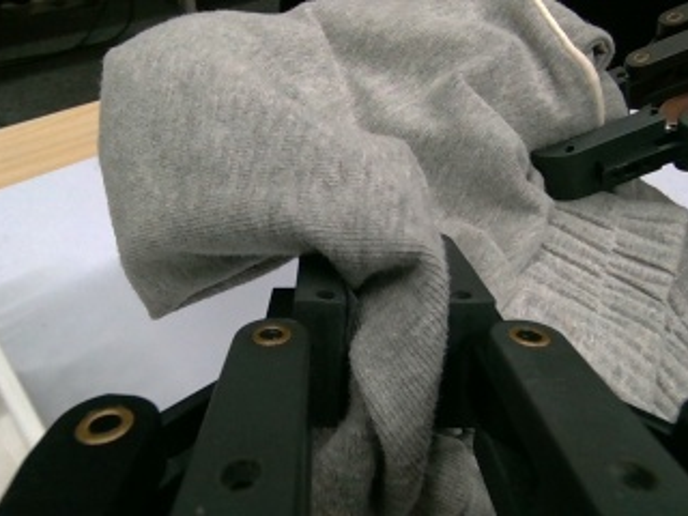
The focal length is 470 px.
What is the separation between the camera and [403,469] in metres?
0.08

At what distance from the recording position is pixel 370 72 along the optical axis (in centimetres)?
14.6

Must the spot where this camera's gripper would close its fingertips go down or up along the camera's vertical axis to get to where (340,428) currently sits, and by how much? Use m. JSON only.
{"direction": "down", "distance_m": 0.023}

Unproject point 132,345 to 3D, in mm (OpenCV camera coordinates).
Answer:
(-115, 48, 252)

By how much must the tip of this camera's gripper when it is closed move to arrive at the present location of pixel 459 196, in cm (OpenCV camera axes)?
(2.9, -2.8, 3.9)

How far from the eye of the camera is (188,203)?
3.52 inches

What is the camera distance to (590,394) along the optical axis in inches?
2.42

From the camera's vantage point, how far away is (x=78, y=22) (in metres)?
1.65

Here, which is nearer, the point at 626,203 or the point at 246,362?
the point at 246,362

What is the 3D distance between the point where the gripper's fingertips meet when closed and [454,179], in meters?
0.06

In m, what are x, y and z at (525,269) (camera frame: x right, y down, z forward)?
(0.057, 0.004, 0.147)

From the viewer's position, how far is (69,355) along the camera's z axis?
244mm

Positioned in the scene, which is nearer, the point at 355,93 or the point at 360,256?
the point at 360,256

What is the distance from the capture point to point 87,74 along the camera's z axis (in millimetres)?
1495

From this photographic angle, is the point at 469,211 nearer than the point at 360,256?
No

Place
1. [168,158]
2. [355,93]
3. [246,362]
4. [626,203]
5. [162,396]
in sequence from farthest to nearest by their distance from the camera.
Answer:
[162,396] → [626,203] → [355,93] → [168,158] → [246,362]

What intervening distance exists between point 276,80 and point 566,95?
105 millimetres

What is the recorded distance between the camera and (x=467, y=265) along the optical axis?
9.4 centimetres

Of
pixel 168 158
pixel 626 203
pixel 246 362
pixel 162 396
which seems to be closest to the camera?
pixel 246 362

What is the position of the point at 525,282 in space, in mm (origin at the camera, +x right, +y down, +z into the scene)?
(56, 8, 144)

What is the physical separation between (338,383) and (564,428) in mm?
38

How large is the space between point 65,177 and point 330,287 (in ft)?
1.04

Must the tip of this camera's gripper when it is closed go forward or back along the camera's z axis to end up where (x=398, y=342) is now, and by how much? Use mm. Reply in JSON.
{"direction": "back", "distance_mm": 33}

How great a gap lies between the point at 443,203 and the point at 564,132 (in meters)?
0.05

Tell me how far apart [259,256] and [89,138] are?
0.35 m

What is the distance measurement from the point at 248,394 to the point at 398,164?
51 mm

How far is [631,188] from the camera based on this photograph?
0.546 feet
